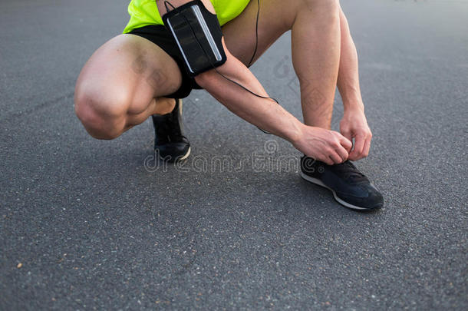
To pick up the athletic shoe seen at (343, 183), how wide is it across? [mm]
105 mm
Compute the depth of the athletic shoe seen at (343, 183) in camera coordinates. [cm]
143.9 cm
